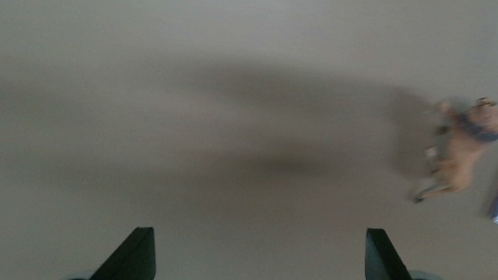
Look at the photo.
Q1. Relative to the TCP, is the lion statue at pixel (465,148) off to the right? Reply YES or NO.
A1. YES.

